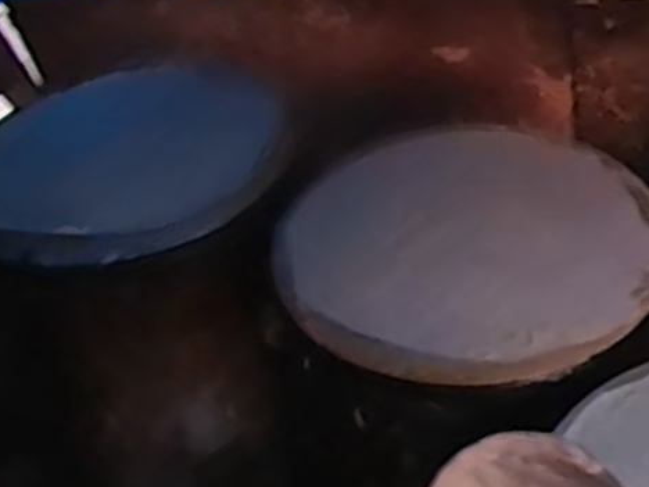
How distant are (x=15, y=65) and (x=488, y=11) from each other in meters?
0.733

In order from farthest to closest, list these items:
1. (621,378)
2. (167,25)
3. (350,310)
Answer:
(167,25), (350,310), (621,378)

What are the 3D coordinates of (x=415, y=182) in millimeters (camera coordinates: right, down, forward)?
(95, -64, 1007)

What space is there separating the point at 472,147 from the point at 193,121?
12.54 inches

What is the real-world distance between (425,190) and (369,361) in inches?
9.04

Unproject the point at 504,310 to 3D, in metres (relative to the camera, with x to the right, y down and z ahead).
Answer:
(0.159, 0.059, 0.849)

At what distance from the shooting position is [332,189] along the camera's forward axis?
40.38 inches

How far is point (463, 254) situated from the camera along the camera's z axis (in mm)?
926

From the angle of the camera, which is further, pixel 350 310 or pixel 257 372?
pixel 257 372

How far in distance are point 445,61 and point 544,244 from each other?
1.496ft

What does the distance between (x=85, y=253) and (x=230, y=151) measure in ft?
0.608

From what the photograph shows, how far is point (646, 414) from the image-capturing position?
0.735 metres

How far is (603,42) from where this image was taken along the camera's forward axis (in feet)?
3.885

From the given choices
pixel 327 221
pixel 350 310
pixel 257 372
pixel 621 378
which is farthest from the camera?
pixel 257 372

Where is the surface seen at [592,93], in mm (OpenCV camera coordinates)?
(348, -195, 1237)

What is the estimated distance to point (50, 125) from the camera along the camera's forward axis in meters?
1.169

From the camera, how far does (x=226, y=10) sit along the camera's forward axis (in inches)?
54.35

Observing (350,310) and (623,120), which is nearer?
(350,310)

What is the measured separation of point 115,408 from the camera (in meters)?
1.149

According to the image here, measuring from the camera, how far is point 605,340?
822 mm

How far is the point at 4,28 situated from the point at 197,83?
0.428 m

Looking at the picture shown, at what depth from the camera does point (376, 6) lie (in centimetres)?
129.2

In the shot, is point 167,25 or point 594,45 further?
point 167,25
